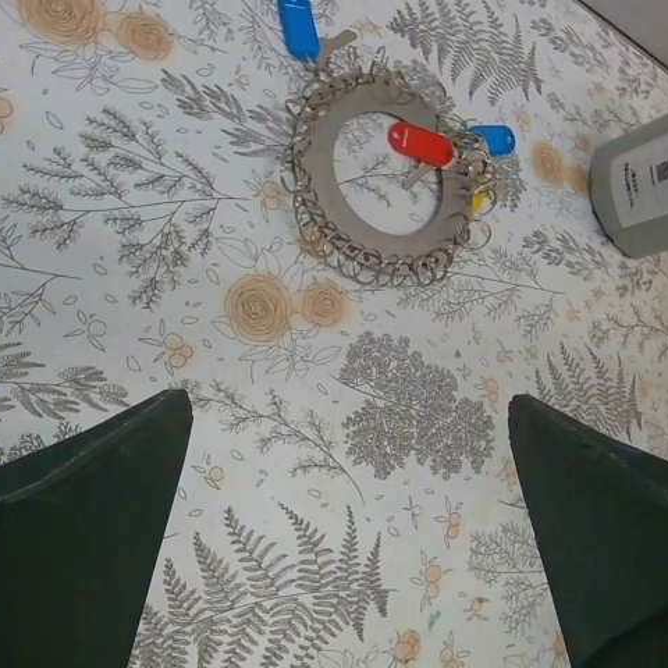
Question: Pulling a string tight with the red key near (411, 139) as the anchor and the blue key near (302, 45) as the far end, which way does it stretch in the image, right or left?
Answer: Left

Question: As the camera sees it, are both 'the gripper isn't right of the red key near (411, 139)' and 'the red key near (411, 139) isn't left of the gripper' true?
Answer: Yes

